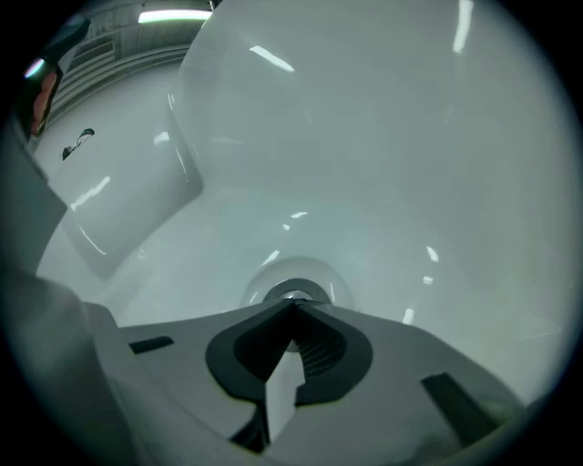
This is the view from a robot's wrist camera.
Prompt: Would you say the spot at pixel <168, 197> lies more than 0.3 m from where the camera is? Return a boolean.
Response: true

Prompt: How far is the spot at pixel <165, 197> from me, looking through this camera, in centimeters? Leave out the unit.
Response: 43.3

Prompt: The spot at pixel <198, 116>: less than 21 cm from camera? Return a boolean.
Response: false

